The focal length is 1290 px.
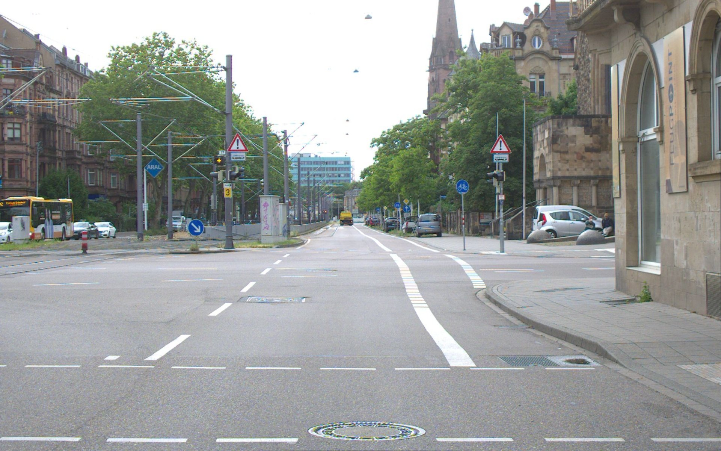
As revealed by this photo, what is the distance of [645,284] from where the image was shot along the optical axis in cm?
2037

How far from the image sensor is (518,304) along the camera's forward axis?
69.9 feet

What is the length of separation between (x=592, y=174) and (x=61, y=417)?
64.6 m

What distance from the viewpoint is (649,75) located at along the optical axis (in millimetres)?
20553

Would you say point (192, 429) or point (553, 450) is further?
point (192, 429)

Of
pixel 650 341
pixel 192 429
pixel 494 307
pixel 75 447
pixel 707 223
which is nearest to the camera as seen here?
pixel 75 447

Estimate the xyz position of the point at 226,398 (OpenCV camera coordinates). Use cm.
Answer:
(-105, 141, 1025)

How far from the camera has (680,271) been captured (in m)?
18.1

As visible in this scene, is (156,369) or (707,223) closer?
(156,369)

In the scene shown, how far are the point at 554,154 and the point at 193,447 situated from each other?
69422 millimetres

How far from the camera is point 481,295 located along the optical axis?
2411cm

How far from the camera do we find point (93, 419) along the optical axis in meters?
9.03

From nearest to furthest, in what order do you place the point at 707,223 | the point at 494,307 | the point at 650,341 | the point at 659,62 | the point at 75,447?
1. the point at 75,447
2. the point at 650,341
3. the point at 707,223
4. the point at 659,62
5. the point at 494,307

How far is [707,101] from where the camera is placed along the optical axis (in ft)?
54.7

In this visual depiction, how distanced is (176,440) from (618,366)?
227 inches

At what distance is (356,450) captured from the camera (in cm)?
797

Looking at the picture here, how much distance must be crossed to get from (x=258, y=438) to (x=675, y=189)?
11.5 m

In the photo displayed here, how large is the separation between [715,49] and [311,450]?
1049 centimetres

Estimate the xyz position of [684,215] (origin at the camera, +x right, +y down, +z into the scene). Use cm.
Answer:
(456, -8, 1798)

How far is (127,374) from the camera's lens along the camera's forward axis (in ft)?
38.3

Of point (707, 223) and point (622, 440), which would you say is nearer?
point (622, 440)

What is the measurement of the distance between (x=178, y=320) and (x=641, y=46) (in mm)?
8525

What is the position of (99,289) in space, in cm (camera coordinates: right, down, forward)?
(-491, 130, 2442)
